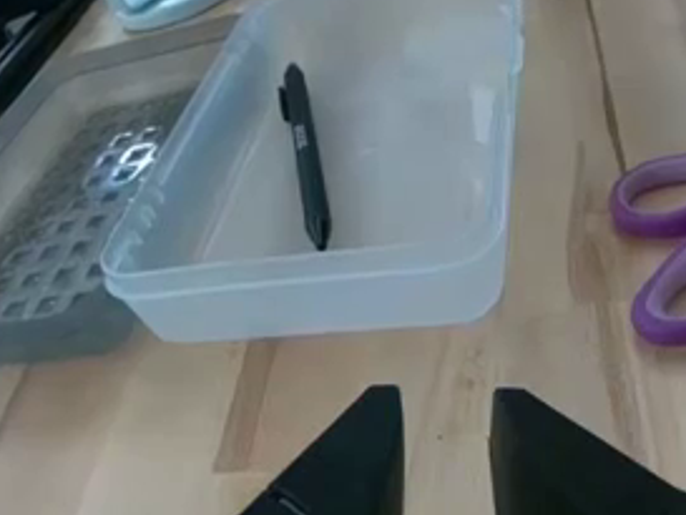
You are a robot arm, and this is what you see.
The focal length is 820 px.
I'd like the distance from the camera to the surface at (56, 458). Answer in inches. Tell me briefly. From where the picture was taken, the surface at (56, 458) is about 10.9 in away.
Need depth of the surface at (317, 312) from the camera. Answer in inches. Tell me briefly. From the lens, the surface at (317, 312) is about 10.3 in away.
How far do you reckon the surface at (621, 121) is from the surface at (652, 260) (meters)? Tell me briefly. The surface at (652, 260) lies at a distance from the surface at (621, 121) of about 0.078 m.
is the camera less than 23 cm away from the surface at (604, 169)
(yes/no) no
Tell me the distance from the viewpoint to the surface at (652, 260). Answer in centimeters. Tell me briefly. The surface at (652, 260) lies at roughly 24.9 cm from the camera.
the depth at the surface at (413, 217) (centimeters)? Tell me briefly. The surface at (413, 217) lies at roughly 30.0 cm from the camera.
